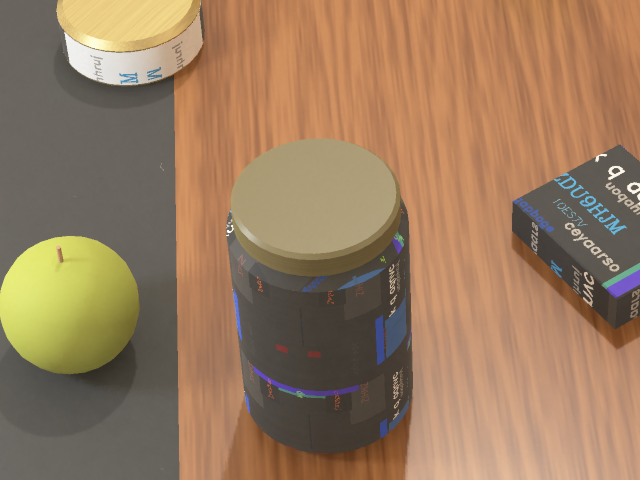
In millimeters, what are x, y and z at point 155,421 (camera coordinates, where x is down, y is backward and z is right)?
(92, -1112, -83)

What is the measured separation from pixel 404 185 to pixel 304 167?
7.90 inches

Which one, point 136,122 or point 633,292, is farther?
point 136,122

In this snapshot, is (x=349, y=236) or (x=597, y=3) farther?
(x=597, y=3)

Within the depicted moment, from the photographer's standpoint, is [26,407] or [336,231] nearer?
[336,231]

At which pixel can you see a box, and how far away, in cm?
(590, 231), 115.4 cm

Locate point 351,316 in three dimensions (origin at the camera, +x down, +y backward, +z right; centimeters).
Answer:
(3.5, -101.4, 1.5)

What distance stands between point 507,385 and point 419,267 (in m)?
0.09

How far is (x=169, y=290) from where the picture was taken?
117.4 centimetres

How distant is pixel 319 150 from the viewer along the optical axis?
3.390 feet

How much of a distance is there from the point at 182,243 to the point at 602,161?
0.762ft

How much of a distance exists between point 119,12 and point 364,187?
12.44 inches

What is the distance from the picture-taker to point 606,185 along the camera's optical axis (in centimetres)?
117.7

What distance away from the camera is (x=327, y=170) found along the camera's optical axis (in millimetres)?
1024

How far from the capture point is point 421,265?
117.7 centimetres

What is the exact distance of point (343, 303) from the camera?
100.6cm

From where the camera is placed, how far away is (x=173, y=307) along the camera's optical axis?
3.822 ft

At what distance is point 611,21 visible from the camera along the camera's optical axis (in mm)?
1305
